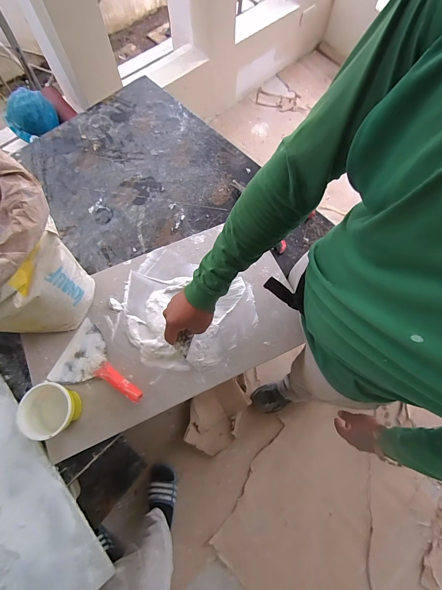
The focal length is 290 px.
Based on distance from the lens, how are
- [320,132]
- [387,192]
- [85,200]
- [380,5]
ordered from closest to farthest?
1. [387,192]
2. [320,132]
3. [85,200]
4. [380,5]

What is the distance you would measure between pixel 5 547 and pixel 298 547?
113.5cm

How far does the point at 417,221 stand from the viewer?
0.688 ft

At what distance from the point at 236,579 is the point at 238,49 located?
2606 mm

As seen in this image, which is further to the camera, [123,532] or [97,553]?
[123,532]

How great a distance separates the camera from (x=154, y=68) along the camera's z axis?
5.223ft

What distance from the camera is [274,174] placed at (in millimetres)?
391

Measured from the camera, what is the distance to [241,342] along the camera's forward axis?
629 millimetres

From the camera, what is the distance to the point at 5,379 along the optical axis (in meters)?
0.60

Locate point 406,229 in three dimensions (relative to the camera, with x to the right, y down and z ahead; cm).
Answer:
(14.2, -5.1, 22.0)

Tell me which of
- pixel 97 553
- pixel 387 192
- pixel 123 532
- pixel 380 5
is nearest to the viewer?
pixel 387 192

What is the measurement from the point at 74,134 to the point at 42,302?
578 millimetres

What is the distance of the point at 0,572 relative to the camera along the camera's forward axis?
486mm

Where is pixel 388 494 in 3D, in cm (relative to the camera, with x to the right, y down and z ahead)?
(73.1, 86.7, 124.8)

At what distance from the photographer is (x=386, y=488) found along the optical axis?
1248 mm

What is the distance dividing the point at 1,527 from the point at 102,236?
60.5 centimetres

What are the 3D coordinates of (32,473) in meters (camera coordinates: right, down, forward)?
(-0.354, 0.335, 0.537)

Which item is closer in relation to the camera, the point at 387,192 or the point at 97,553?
the point at 387,192

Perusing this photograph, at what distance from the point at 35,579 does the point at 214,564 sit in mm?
923

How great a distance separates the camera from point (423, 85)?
7.62 inches

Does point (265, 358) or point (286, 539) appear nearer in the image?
point (265, 358)

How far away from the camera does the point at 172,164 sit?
2.624 ft

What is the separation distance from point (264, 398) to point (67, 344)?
939 millimetres
